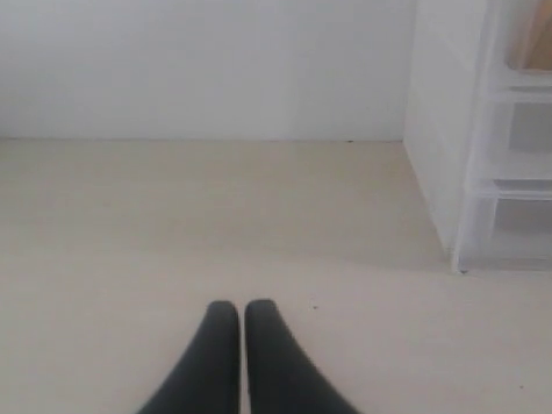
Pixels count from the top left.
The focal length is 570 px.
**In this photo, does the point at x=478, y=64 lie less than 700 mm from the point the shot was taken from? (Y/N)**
Y

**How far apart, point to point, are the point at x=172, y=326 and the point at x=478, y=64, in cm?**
28.7 cm

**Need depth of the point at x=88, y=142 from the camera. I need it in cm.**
71.1 cm

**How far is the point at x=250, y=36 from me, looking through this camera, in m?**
0.638 m

